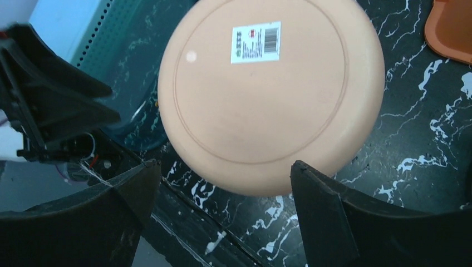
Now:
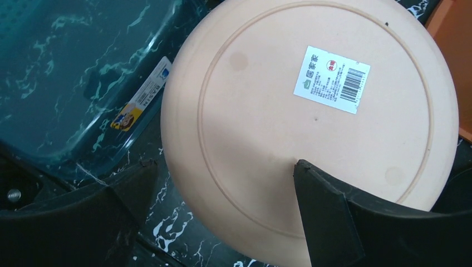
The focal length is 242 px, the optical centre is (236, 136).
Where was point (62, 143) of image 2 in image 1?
[133, 127]
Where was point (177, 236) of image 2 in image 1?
[209, 195]
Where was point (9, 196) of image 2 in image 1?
[104, 164]
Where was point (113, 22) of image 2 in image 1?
[163, 37]
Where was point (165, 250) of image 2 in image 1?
[200, 206]
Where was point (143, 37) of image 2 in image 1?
hidden
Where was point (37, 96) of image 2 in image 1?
[120, 96]
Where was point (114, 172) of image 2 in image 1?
[165, 145]
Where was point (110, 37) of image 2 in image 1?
[161, 48]
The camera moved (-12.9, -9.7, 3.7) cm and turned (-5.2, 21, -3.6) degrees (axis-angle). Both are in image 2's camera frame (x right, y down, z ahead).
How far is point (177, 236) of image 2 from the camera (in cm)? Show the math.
Match in image 1: (209, 195)
Lens distortion: small
Without the rotation = (209, 195) rotated by (5.2, -21, 3.6) degrees = (109, 173)
Shift in x = 109 − 177 = -68 px
Pixels from centre = 109 − 236 = -127 px
Depth = (focal length × move right − pixels from centre × move ahead) / shift = (242 × (-12.9) − (-127) × 3.7) / (-68) = (-3121.8 − (-469.9)) / (-68) = -2651.9 / (-68) = 39.0 cm
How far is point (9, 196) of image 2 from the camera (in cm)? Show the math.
Match in image 1: (104, 164)
Lens distortion: small
Without the rotation = (104, 164) rotated by (5.2, -21, 3.6) degrees = (-48, 133)
Shift in y = 133 − 196 = -63 px
Pixels from centre = 133 − 136 = -3 px
Depth = (focal length × move down − pixels from centre × move ahead) / shift = (242 × (-9.7) − (-3) × 3.7) / (-63) = (-2347.4 − (-11.1)) / (-63) = -2336.3 / (-63) = 37.1 cm
